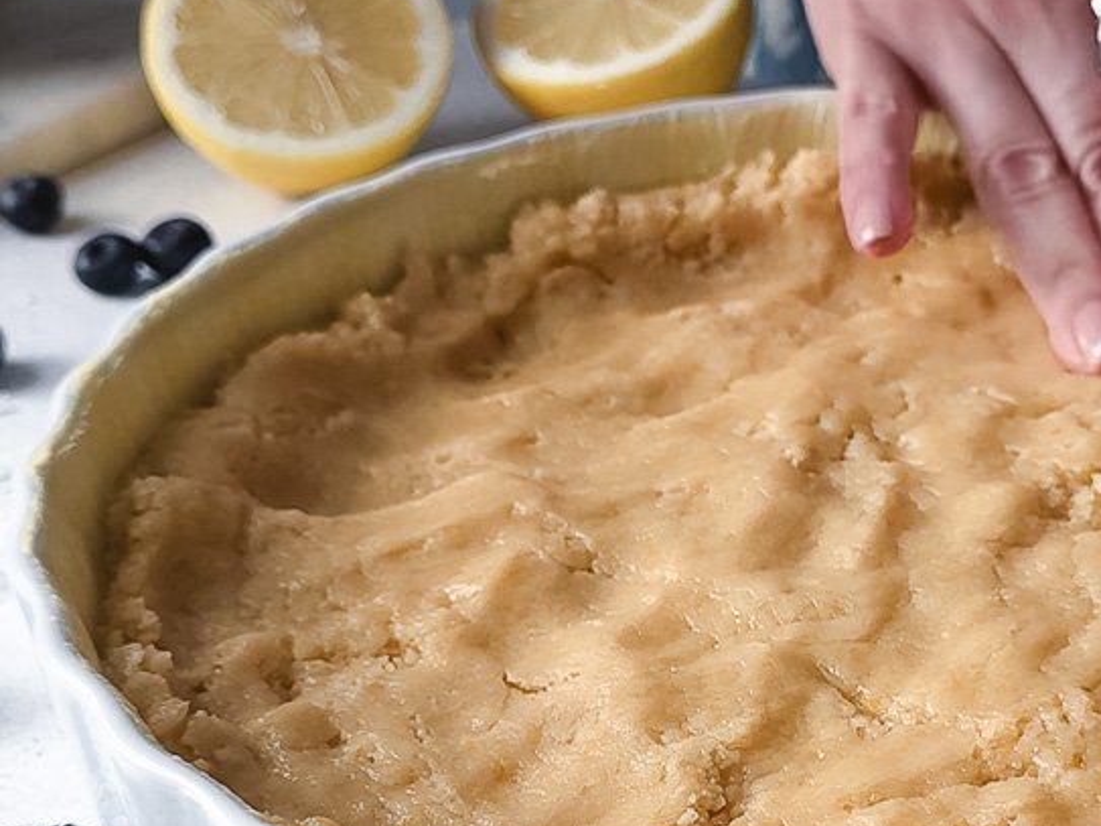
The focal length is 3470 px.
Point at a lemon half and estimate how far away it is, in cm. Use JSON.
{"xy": [297, 49], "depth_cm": 60.1}
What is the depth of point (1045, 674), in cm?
45.3
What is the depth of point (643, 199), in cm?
54.7
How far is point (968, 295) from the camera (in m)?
0.529
